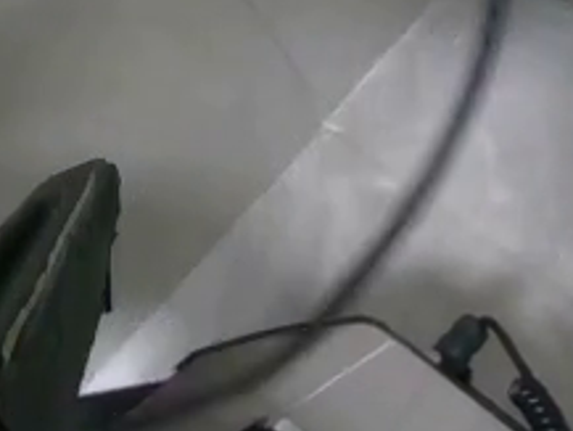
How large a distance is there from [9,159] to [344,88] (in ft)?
1.221

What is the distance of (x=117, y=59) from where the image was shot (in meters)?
0.774

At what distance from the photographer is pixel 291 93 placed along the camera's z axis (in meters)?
0.925

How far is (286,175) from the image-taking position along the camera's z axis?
987mm

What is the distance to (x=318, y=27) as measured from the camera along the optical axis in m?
0.895

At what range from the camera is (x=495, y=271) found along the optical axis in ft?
2.755

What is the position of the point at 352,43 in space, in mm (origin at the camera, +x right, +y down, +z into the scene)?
(74, -186, 938)

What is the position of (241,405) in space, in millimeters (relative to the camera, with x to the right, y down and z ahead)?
(-32, 148, 688)

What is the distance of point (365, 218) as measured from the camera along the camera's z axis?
36.36 inches

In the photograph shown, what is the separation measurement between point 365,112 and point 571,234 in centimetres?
27.5

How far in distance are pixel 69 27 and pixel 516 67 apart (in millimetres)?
462

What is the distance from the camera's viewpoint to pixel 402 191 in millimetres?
917

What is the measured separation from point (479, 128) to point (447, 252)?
0.143m

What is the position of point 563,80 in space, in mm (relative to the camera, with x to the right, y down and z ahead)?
(294, -143, 892)

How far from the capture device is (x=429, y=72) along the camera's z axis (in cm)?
95.7

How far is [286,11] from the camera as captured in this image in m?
0.856

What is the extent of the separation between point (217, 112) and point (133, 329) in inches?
10.75

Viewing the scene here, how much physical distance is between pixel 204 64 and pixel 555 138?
358 millimetres
